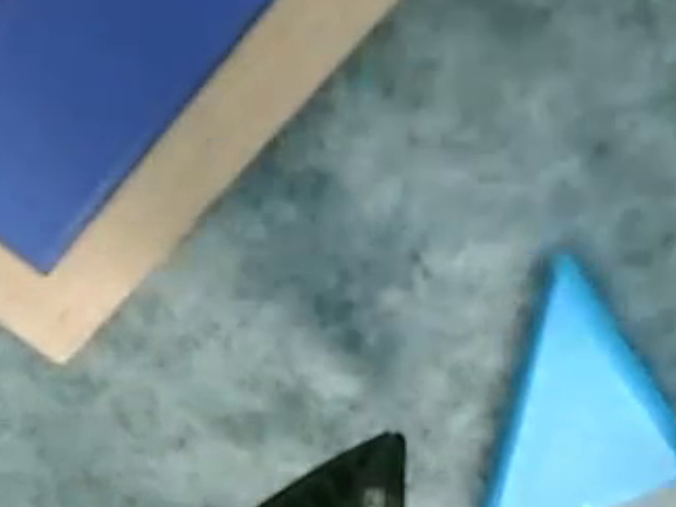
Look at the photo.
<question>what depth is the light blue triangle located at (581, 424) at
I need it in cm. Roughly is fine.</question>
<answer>around 12 cm</answer>
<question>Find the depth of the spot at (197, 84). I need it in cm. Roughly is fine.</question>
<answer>around 11 cm</answer>
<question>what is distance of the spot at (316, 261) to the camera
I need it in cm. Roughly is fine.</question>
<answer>around 12 cm</answer>
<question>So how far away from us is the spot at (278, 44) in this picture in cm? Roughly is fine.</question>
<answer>around 10 cm</answer>
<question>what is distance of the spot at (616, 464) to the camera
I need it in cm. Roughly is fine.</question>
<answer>around 12 cm</answer>
